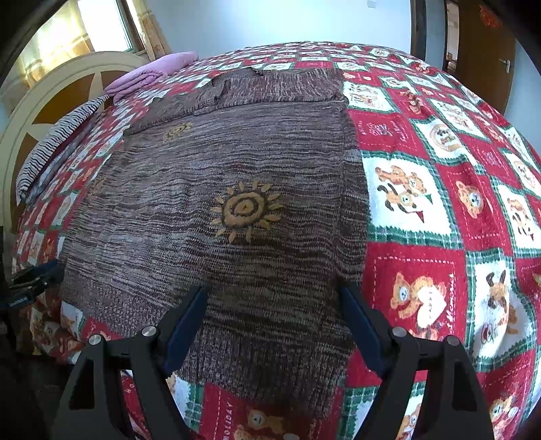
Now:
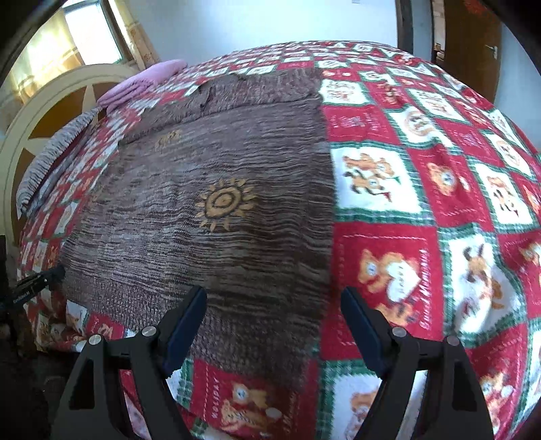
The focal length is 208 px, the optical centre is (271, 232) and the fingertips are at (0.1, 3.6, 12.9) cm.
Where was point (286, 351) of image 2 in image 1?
[312, 381]
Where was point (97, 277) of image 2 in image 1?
[94, 281]
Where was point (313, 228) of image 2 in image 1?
[345, 249]
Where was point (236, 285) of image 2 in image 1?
[259, 308]
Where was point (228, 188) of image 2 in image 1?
[249, 193]
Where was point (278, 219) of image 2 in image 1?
[308, 234]
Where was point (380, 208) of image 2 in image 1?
[413, 228]
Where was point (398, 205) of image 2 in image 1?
[430, 225]
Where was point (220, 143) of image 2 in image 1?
[238, 140]
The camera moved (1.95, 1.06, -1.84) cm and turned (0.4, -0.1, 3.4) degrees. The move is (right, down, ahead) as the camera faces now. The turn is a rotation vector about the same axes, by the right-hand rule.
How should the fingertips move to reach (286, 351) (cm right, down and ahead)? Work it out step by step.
In image 1: (312, 381)
Lens distortion: too large to triangulate
Estimated depth ≈ 11.3 cm
Right of the camera ≈ 0.9 cm
Down from the camera ≈ 7.3 cm
From the fingertips = (right, down, depth) - fingertips = (0.9, 7.3, 11.3) - (0.1, 3.6, 12.9) = (0.8, 3.7, -1.6) cm
Between the fingers? no
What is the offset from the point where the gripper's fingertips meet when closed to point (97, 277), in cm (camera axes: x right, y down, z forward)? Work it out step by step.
In image 1: (94, 281)
Lens distortion: too large to triangulate
Estimated depth ≈ 17.4 cm
Right of the camera ≈ -20.3 cm
Down from the camera ≈ 5.2 cm
From the fingertips = (right, down, depth) - fingertips = (-20.3, 5.2, 17.4) - (0.1, 3.6, 12.9) = (-20.4, 1.6, 4.5) cm
Between the fingers? no
